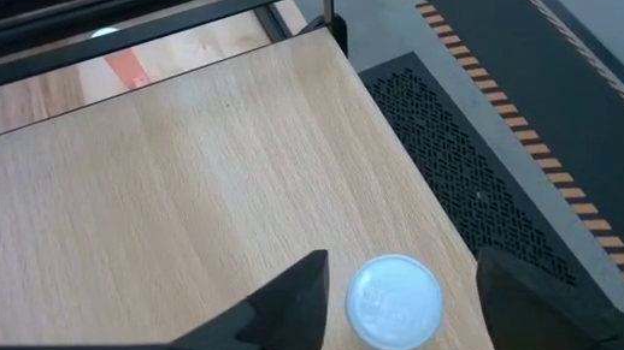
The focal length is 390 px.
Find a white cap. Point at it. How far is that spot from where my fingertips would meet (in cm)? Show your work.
Where the fingertips would meet: at (404, 264), depth ~ 10.9 cm
White cap: at (394, 304), depth ~ 10.3 cm
Ahead = object depth - fingertip depth = 10.3 - 10.9 = -0.6 cm
Right of the fingertips ~ -0.3 cm
Down from the fingertips ~ 1.0 cm
Distance = sqrt(ahead**2 + right**2 + down**2) = sqrt((-0.6)**2 + (-0.3)**2 + 1.0**2) = 1.2 cm
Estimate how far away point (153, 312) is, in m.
0.16
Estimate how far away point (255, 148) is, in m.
0.19
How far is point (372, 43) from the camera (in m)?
1.56
